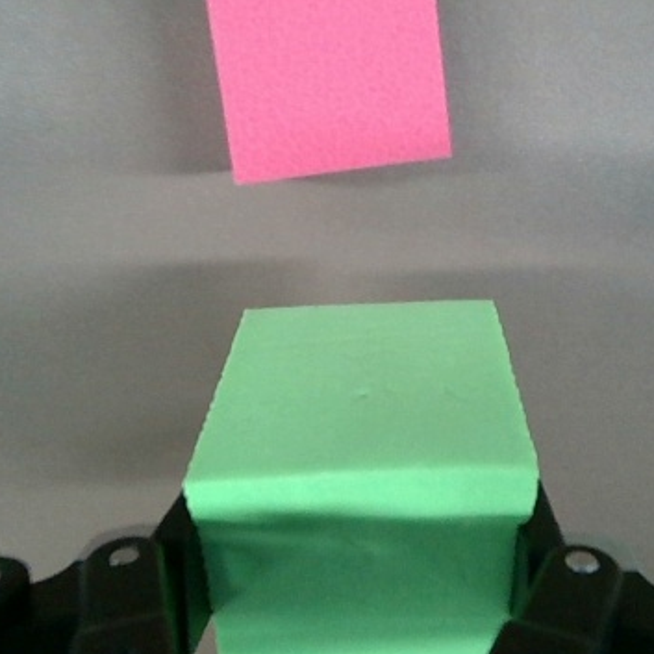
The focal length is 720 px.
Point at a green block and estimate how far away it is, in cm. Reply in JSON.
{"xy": [362, 482], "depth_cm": 11.8}
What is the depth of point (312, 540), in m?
0.12
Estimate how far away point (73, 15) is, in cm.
22.8
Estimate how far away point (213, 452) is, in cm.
12.2
